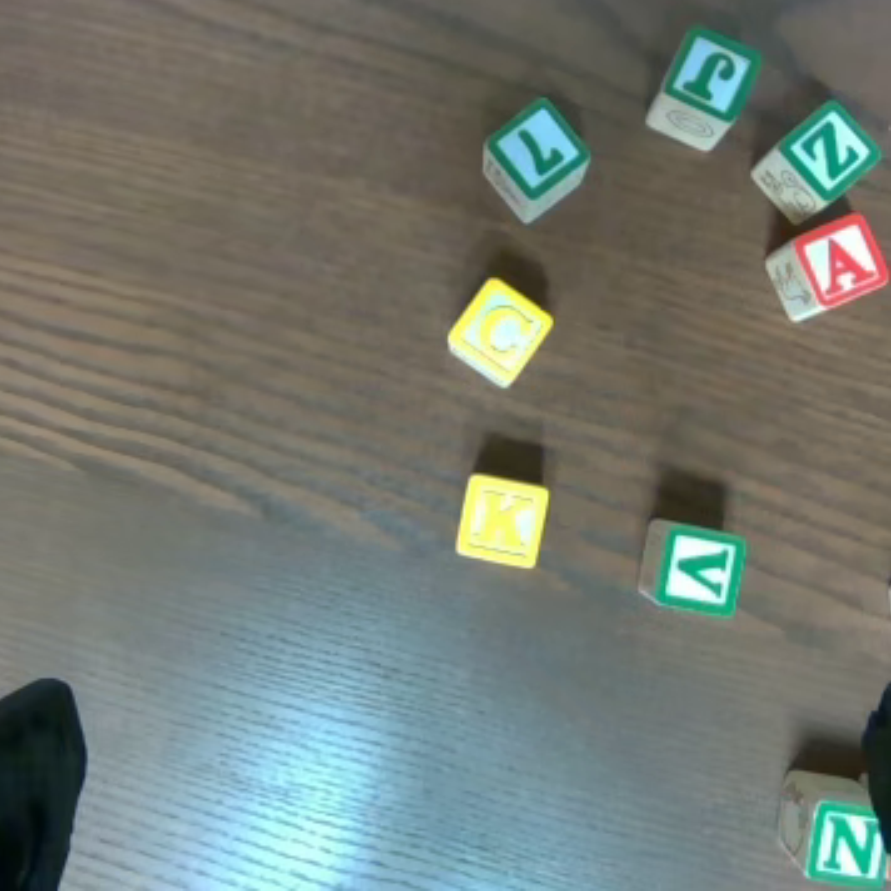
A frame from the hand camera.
end effector lateral offset to the yellow-faced cube @ <501, 329>: Right: 13 millimetres.
axial distance tip to the yellow-faced cube @ <501, 329>: 221 millimetres.
fingertip plane to the red-framed cube @ <824, 266>: 233 millimetres.
